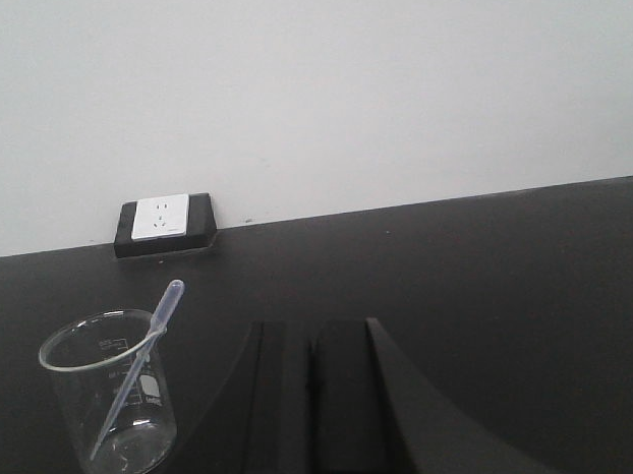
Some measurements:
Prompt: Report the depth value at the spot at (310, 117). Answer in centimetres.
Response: 81.6 centimetres, roughly.

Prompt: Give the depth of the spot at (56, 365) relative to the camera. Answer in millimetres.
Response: 338 millimetres.

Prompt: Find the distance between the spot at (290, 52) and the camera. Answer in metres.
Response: It's roughly 0.784 metres from the lens.

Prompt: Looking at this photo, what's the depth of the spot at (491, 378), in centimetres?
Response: Maybe 39.1 centimetres.

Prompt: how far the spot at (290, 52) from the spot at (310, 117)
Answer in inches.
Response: 4.2 inches

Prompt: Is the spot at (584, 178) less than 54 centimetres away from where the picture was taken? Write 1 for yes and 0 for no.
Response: 0

